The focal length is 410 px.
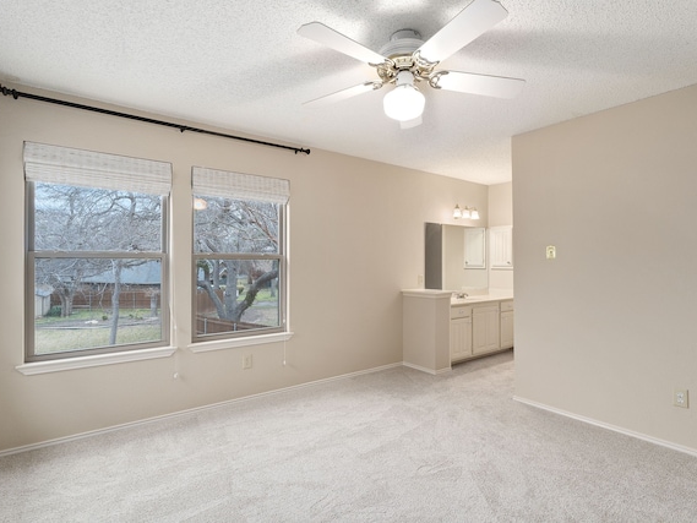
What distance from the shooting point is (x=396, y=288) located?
16.2 ft

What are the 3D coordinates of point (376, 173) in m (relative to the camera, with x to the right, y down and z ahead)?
(0.32, -1.01, 4.71)

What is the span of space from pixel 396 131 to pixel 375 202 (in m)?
1.15

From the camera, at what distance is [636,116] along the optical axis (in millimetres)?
2966

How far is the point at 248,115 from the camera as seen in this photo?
3.32 metres

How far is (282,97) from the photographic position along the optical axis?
2.95 meters

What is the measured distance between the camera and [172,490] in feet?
7.54

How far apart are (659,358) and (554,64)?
6.94 ft

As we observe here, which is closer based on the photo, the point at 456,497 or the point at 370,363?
the point at 456,497

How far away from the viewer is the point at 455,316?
4.79m

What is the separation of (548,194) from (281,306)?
2635 mm

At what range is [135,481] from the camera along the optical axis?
2.39 metres

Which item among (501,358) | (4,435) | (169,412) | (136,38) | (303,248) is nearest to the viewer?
(136,38)

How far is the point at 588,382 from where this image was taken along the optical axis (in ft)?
10.6

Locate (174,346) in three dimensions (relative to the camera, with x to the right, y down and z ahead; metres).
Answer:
(-1.41, 0.69, 3.36)

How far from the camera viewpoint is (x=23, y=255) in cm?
277

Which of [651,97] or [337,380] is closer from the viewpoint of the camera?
[651,97]

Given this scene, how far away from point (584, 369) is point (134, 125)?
13.1 ft

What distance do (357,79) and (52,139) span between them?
2.13 meters

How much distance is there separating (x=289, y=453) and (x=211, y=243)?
188 cm

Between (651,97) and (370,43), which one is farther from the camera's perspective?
(651,97)

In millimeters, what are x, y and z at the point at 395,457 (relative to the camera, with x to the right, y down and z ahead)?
(300, 1260, 2647)

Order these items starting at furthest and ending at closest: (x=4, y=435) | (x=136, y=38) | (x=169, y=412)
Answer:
(x=169, y=412), (x=4, y=435), (x=136, y=38)
